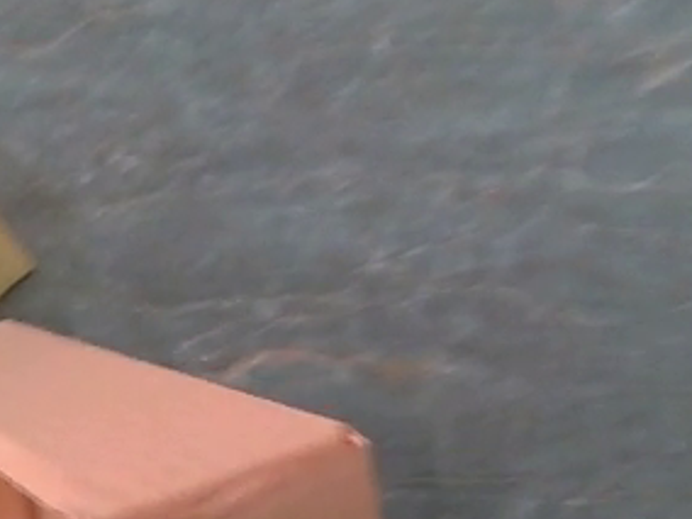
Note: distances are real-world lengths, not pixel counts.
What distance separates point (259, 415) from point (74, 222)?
0.358 metres

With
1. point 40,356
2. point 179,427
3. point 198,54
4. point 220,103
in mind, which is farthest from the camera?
point 198,54

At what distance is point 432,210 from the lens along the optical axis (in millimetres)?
392

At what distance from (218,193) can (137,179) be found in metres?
0.054

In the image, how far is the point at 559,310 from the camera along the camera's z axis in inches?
13.36

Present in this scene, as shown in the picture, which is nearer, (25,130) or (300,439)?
(300,439)

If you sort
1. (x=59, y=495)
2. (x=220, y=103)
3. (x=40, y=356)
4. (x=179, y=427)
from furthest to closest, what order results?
(x=220, y=103) → (x=40, y=356) → (x=179, y=427) → (x=59, y=495)

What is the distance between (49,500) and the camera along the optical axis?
10.8 centimetres

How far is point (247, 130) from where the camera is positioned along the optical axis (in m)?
0.472

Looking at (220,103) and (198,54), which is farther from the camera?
(198,54)

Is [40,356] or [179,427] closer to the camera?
[179,427]

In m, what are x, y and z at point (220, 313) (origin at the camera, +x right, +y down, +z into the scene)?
(-0.052, 0.022, 0.393)

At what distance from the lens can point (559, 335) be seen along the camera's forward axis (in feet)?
1.089

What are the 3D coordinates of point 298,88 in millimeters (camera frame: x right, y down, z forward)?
(-24, -82, 481)

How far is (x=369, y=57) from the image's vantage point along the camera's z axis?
47.8 centimetres

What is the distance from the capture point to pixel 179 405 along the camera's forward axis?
0.142 m

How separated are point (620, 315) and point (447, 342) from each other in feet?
0.193

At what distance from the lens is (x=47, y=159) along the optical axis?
517 mm

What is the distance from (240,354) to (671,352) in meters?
0.157

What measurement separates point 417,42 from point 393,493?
0.242 meters

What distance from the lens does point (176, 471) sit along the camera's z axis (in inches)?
4.44

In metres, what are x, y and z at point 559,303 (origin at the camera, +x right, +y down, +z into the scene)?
(0.074, 0.016, 0.341)

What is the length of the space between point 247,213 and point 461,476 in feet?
0.572
